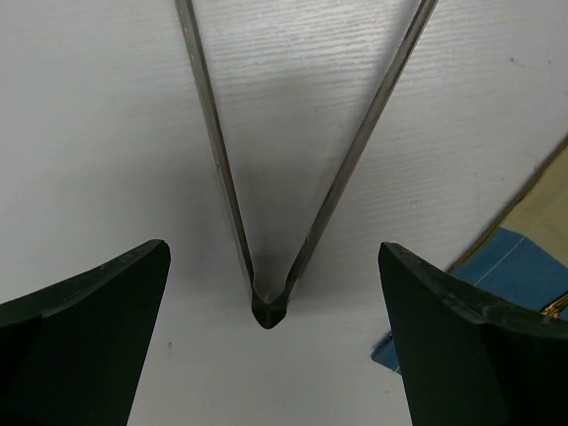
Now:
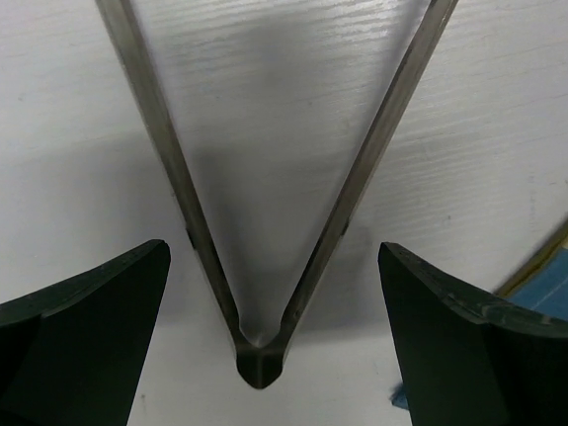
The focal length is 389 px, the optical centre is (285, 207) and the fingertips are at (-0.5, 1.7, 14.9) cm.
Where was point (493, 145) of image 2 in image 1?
[446, 148]
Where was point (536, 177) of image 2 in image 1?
[480, 173]
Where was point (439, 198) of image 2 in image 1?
[407, 186]
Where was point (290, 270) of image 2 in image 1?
[292, 244]
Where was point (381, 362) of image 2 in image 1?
[364, 323]
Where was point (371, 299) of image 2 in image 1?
[355, 268]
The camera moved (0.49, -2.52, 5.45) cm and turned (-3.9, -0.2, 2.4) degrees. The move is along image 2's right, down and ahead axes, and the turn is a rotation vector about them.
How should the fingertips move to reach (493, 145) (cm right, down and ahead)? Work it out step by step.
Same point in image 1: (446, 148)
Lens distortion: small
With the camera's turn undone = (446, 148) rotated by (3.9, 0.2, -2.4) degrees = (447, 114)
Disparity in x = 447 − 493 = -46 px
Pixels from centre = 447 − 285 = 162 px
Depth = (focal length × move right − pixels from centre × move ahead) / disparity = (389 × 0.49 − 162 × 5.45) / (-46) = (190.61 − 882.9) / (-46) = -692.29 / (-46) = 15.0 cm
Right of the camera = (x − centre x) × depth / focal length = (493 − 285) × 15.0 / 389 = 8.0 cm
Down from the camera = (y − centre y) × depth / focal length = (145 − 207) × 15.0 / 389 = -2.4 cm
Offset = (right, down, depth) − fingertips = (8.0, -2.4, 15.0) − (-0.5, 1.7, 14.9) = (8.5, -4.1, 0.1) cm
Is that point where the fingertips would close? no
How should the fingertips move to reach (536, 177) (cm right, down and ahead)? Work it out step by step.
Same point in image 1: (480, 173)
Lens distortion: small
With the camera's turn undone = (480, 173) rotated by (3.9, 0.2, -2.4) degrees = (481, 138)
Disparity in x = 481 − 536 = -55 px
Pixels from centre = 481 − 285 = 196 px
Depth = (focal length × move right − pixels from centre × move ahead) / disparity = (389 × 0.49 − 196 × 5.45) / (-55) = (190.61 − 1068.2) / (-55) = -877.59 / (-55) = 16.0 cm
Right of the camera ≈ 10.5 cm
Down from the camera ≈ -1.2 cm
Offset = (right, down, depth) − fingertips = (10.5, -1.2, 16.0) − (-0.5, 1.7, 14.9) = (11.0, -2.9, 1.1) cm
Is that point where the fingertips would close? no
